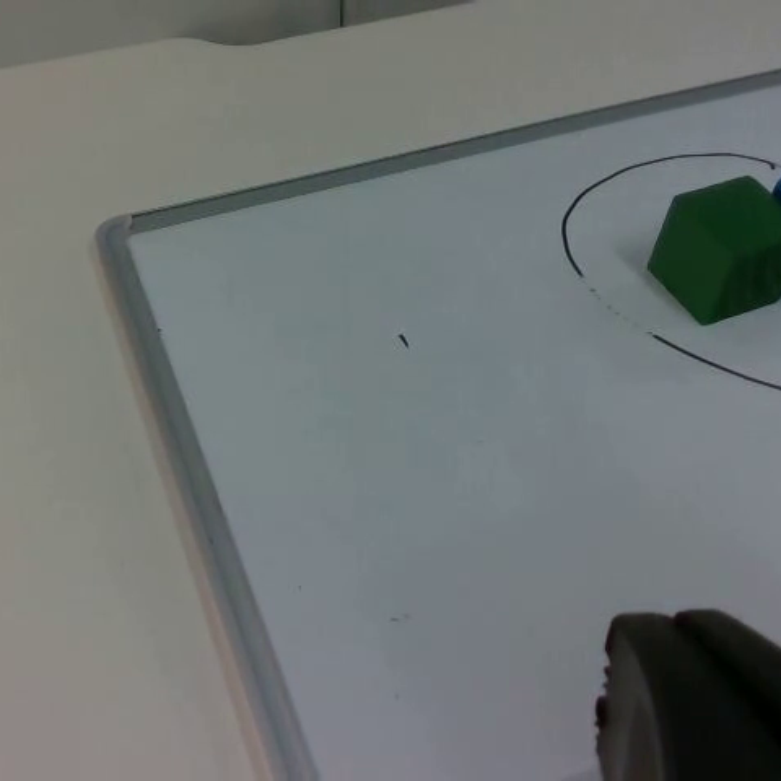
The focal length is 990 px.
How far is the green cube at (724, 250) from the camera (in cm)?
50.7
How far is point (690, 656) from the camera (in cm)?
10.4
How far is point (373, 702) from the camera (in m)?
0.390
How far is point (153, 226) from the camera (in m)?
0.584
